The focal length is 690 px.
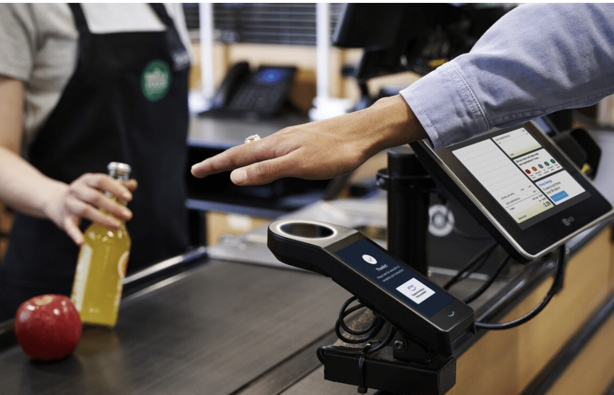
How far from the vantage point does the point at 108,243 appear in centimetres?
116

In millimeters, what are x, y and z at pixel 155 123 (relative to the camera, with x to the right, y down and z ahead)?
(-386, -187, 1758)

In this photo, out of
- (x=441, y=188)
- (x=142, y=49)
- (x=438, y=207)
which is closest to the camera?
(x=441, y=188)

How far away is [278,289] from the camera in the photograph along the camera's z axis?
136cm

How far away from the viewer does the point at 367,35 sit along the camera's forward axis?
1372 mm

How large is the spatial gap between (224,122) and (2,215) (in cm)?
119

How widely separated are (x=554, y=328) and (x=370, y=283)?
0.80m

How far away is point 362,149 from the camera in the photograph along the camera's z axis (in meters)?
0.76

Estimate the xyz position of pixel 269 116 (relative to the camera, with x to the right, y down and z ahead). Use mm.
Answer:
(-195, -426, 3652)

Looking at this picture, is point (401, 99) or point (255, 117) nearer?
point (401, 99)

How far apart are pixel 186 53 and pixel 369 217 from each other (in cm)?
65

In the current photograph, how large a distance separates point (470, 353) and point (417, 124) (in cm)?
39

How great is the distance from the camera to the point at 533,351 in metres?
1.32

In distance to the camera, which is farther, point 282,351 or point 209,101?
point 209,101

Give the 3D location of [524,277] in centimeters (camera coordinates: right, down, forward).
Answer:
(42, 15, 133)

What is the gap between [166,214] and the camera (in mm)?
1811

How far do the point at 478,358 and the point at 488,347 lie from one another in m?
0.05

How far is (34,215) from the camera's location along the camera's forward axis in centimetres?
141

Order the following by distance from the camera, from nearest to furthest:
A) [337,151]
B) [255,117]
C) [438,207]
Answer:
[337,151] < [438,207] < [255,117]

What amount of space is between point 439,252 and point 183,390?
2.24 ft

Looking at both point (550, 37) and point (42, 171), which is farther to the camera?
point (42, 171)

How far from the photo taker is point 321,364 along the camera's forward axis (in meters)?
1.01

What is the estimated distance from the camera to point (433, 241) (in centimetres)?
144
